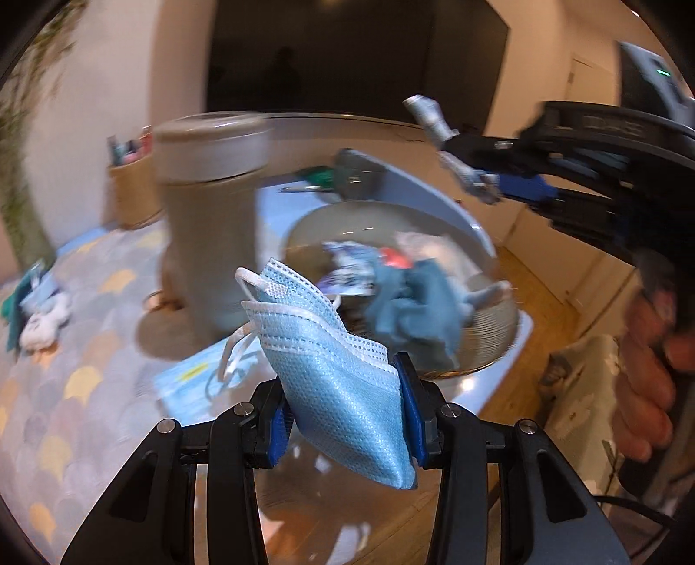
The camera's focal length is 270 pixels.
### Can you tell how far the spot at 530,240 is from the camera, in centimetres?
Its depth is about 178.8 cm.

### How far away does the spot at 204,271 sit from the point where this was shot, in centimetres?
Approximately 15.8 cm.

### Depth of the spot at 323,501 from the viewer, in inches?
Depth: 6.0 in.

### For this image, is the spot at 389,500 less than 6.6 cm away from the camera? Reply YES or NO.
NO.

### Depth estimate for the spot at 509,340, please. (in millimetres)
Somewhere near 193 mm.

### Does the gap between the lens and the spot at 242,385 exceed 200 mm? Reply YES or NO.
NO.

